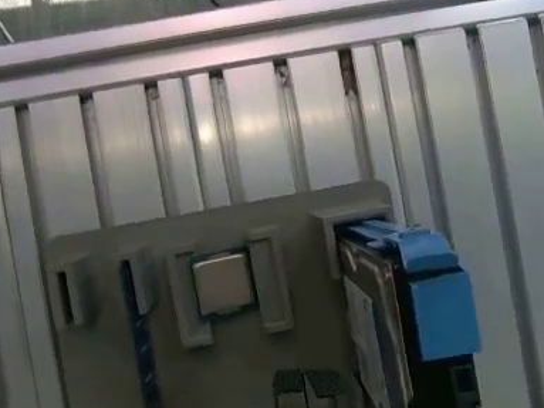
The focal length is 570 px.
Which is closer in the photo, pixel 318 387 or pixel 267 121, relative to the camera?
pixel 318 387

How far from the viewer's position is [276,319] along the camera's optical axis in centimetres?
32.7

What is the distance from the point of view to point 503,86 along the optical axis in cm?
34.6

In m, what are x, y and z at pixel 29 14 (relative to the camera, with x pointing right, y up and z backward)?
(-0.514, 0.400, -1.166)

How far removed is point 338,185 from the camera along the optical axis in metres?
0.339

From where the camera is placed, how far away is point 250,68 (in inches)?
13.41

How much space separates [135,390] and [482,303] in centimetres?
21.4

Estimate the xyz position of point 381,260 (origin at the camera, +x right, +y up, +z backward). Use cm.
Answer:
(3.9, -2.0, -20.0)

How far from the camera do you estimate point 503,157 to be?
346 millimetres

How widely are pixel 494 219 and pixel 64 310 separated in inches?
10.17

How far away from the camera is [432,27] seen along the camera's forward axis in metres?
0.343

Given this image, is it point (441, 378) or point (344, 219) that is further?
point (344, 219)

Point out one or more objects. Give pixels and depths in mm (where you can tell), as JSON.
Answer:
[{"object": "disk", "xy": [375, 329]}, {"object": "small square chip", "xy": [222, 283], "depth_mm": 325}]

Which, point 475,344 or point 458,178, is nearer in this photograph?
point 475,344

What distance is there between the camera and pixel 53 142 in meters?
0.339

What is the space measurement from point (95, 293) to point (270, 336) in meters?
0.105

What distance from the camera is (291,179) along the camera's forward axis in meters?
0.342

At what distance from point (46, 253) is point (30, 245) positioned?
16mm
